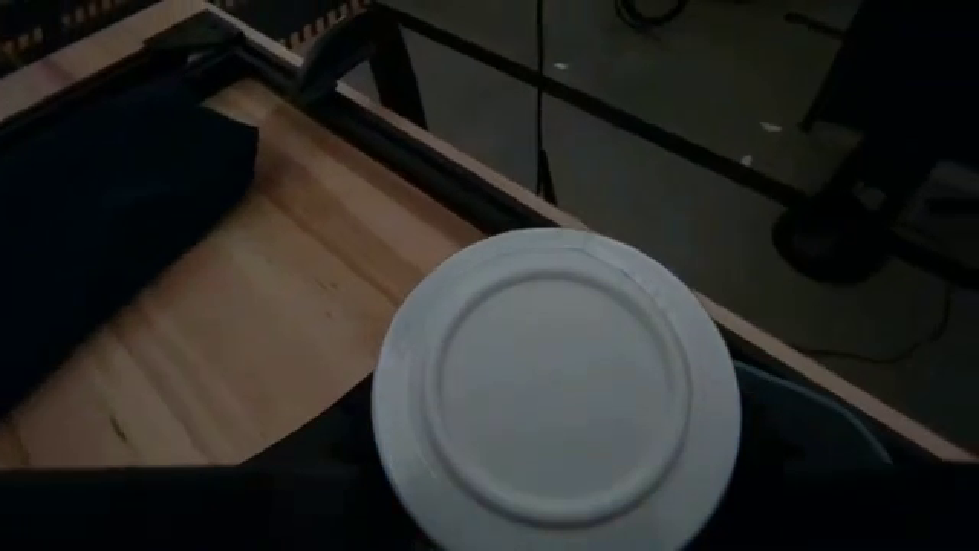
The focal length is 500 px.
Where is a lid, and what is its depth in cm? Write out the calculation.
Location: (559, 410)
Edge pixels: (374, 388), (736, 388)
Size in pixels = 736 - 374 = 362 px
Actual size ≈ 4.8 cm
Depth = focal length · actual size / size in pixels = 500 · 4.8 / 362 = 6.6 cm
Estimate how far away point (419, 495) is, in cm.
6.1
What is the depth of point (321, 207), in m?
0.313
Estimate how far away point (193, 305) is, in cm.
28.0
